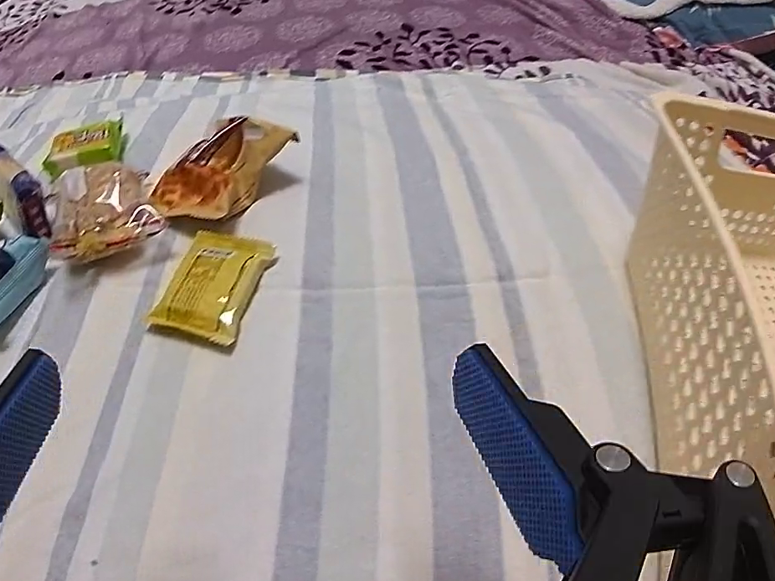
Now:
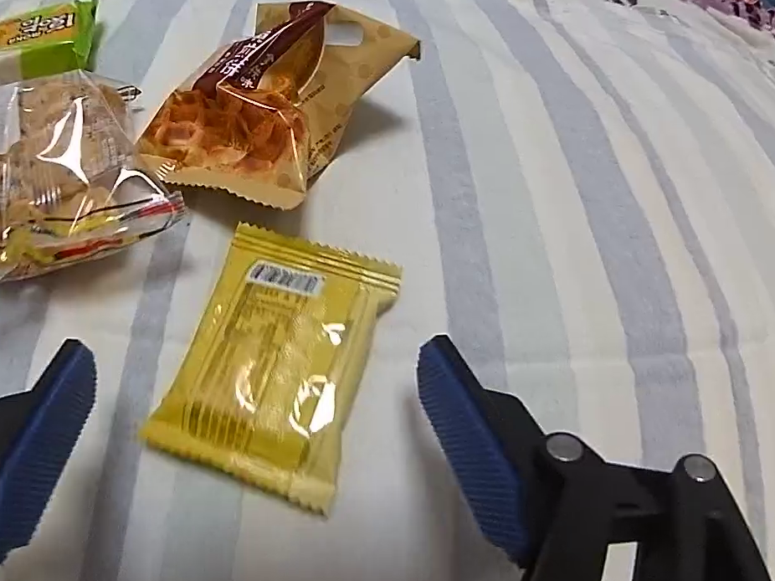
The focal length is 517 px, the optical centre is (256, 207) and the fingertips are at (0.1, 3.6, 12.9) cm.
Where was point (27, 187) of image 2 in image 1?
[90, 215]
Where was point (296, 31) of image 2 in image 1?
[228, 133]
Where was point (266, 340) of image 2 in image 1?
[204, 277]
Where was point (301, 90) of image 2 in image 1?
[234, 165]
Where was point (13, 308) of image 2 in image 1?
[80, 280]
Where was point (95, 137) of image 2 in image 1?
[125, 191]
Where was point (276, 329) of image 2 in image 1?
[209, 272]
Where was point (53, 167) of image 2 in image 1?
[104, 205]
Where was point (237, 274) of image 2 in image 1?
[193, 252]
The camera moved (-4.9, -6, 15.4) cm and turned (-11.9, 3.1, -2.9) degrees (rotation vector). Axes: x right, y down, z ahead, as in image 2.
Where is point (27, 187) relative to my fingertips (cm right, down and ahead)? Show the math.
In image 1: (90, 215)
Lens distortion: noticeable, but triangulation still works here
Corrected for the turn = (90, 215) rotated by (11.9, -3.1, 2.9) degrees = (57, 96)
Parallax in y = 96 - 187 = -91 px
Pixels from centre = 96 - 207 = -111 px
Depth = (focal length * move down - pixels from centre * move ahead) / parallax = (517 * (-6) - (-111) * 15.4) / (-91) = (-3102 - (-1709.4)) / (-91) = -1392.6 / (-91) = 15.3 cm
Right of the camera ≈ -7.3 cm
Down from the camera ≈ -0.6 cm
From the fingertips = (right, down, depth) - fingertips = (-7.3, -0.6, 15.3) - (0.1, 3.6, 12.9) = (-7.4, -4.2, 2.4) cm
Would the fingertips close on that exact spot? no
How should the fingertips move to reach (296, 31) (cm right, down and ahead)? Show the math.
In image 1: (228, 133)
Lens distortion: small
Corrected for the turn = (228, 133) rotated by (11.9, -3.1, 2.9) degrees = (204, 16)
Parallax in x = 204 - 296 = -92 px
Pixels from centre = 204 - 256 = -52 px
Depth = (focal length * move right - pixels from centre * move ahead) / parallax = (517 * (-4.9) - (-52) * 15.4) / (-92) = (-2533.3 - (-800.8)) / (-92) = -1732.5 / (-92) = 18.8 cm
Right of the camera ≈ 1.5 cm
Down from the camera ≈ -6.7 cm
From the fingertips = (right, down, depth) - fingertips = (1.5, -6.7, 18.8) - (0.1, 3.6, 12.9) = (1.4, -10.3, 5.9) cm
Would the fingertips close on that exact spot? no
